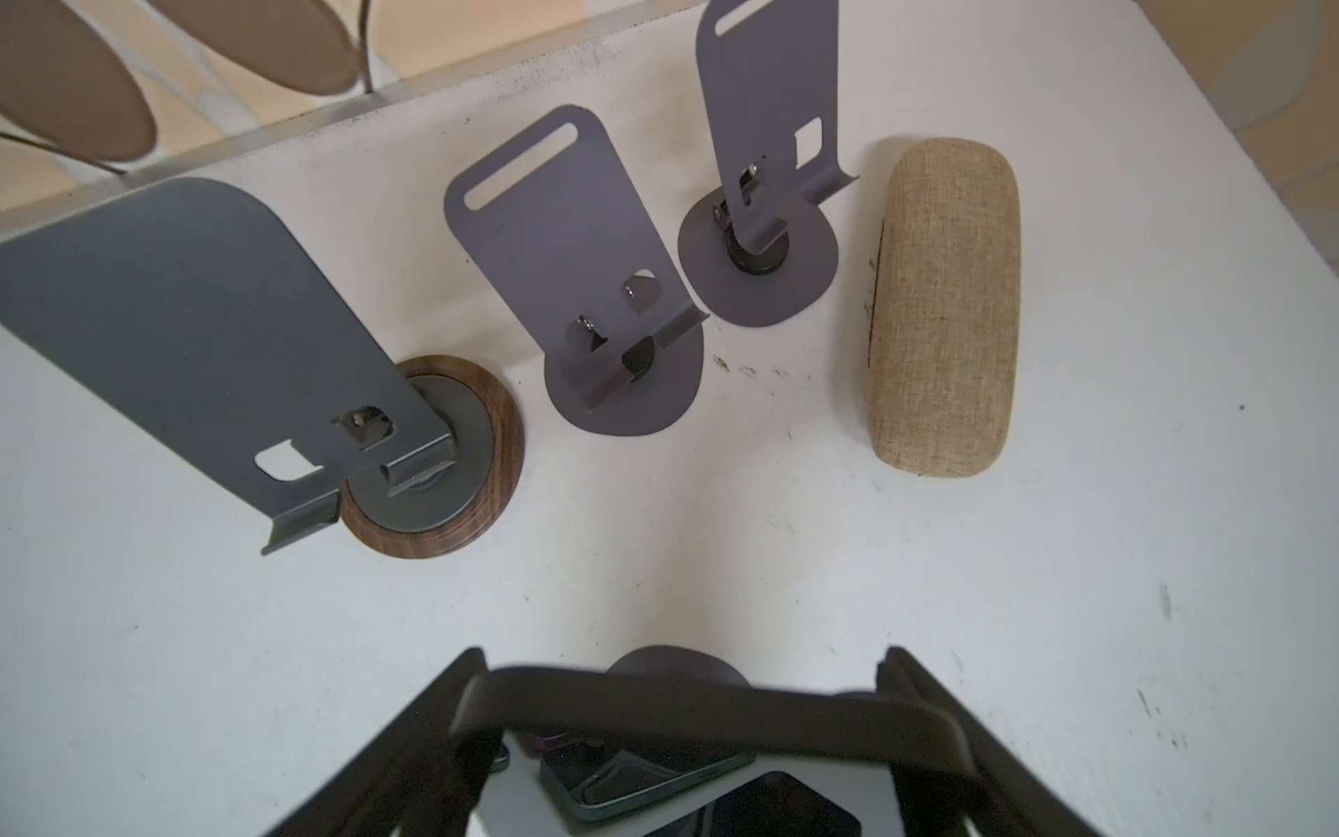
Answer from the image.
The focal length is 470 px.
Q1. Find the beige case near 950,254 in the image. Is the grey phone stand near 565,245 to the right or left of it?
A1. Left

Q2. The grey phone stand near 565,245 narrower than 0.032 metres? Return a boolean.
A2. False

